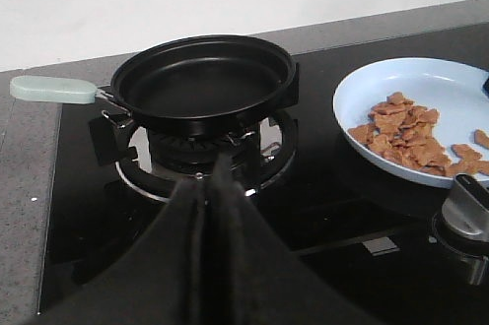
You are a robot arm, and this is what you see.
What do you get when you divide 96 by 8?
Twelve

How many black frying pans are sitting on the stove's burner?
There is one black frying pan on the burner.

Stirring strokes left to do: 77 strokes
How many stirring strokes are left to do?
There are 77 strokes left to do.

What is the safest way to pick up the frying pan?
Grip it by its handle

Tell me the actual length of the pale-green handle at 53,91. In centimetres, please. No need to be exact. Don't use digits.
Six centimetres.

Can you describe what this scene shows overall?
A black frying pan with a pale green handle rests on the burner of a dark, shiny stove. To its right is a light blue dish holding brown pieces that look like food. A silver knob is visible near the right edge, and a blurry dark shape fills the lower middle of the view.

